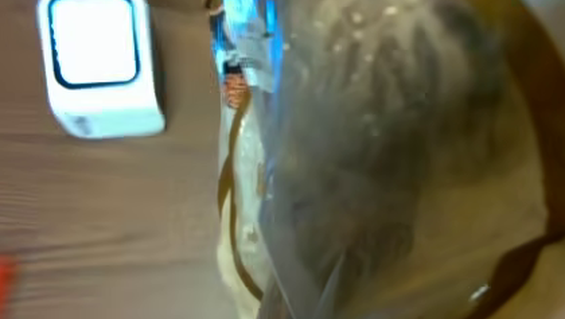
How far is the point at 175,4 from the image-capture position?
1.657 feet

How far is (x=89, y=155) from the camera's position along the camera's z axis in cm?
45.8

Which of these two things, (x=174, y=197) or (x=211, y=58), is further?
(x=211, y=58)

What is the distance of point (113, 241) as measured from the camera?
432 millimetres

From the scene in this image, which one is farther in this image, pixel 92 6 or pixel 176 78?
pixel 176 78

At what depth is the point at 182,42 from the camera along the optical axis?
493mm

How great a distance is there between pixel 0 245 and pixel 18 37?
0.731ft

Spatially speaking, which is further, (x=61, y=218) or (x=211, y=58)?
(x=211, y=58)

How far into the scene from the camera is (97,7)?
0.41 meters

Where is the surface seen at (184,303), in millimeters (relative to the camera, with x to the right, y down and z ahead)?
(-88, 132, 411)

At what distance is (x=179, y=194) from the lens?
17.41 inches

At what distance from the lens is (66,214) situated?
17.38 inches

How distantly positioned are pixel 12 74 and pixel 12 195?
0.431 feet

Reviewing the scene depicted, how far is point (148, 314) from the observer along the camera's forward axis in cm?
41.0

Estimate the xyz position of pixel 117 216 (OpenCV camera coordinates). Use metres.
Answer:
(-0.156, 0.054, 0.439)

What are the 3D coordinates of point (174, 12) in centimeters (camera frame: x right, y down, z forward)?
(-11.9, -16.4, 50.5)

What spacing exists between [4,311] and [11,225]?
0.254ft

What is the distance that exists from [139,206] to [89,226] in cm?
4.8

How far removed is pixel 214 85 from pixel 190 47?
2.11 inches

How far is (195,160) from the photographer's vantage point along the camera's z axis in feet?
1.48

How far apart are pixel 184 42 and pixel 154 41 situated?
0.04m
